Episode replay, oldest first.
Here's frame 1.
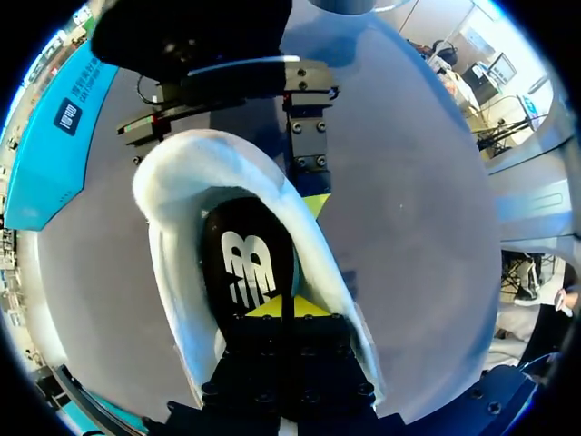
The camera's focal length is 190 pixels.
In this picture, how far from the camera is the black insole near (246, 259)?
approx. 10.5 centimetres
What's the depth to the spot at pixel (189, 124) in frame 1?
approx. 16.9 centimetres
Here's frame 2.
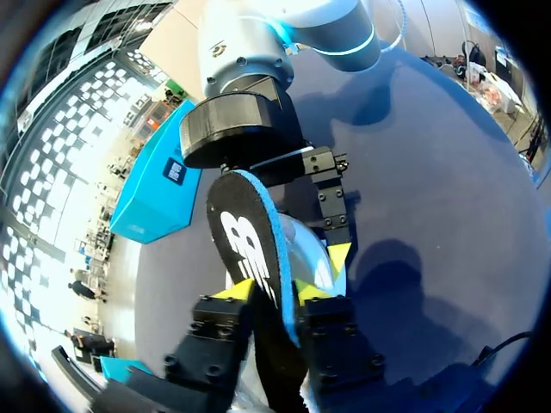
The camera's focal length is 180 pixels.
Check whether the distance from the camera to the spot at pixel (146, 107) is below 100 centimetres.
no
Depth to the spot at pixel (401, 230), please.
approx. 15.6 centimetres
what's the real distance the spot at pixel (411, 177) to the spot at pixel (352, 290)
approx. 14.5 centimetres
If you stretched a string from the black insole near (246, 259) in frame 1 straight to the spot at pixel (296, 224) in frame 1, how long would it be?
approx. 4.6 centimetres
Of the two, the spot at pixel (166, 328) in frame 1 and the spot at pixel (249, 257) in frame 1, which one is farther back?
the spot at pixel (166, 328) in frame 1
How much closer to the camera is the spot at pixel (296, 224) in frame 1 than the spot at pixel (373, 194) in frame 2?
11.5 centimetres
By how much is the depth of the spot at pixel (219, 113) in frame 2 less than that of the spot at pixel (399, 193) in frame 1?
8.8 centimetres
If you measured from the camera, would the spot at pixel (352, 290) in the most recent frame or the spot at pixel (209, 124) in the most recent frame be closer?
the spot at pixel (209, 124) in the most recent frame
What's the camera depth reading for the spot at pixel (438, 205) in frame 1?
approx. 17.4 centimetres
